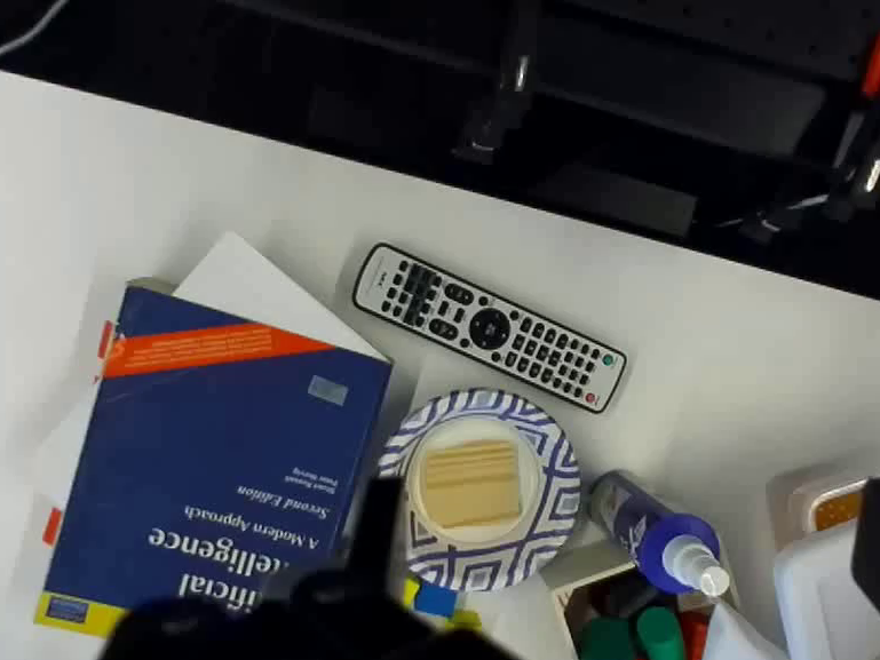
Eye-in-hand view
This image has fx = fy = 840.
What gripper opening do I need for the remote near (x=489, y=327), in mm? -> approx. 49 mm
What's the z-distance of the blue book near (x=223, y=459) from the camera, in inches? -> approx. 22.4 in
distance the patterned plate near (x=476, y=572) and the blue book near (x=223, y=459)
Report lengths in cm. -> approx. 20.1 cm
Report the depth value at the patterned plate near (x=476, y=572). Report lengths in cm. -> approx. 62.7 cm
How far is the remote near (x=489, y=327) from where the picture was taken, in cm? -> approx. 60.6 cm
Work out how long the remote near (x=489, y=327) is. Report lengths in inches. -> approx. 8.1 in
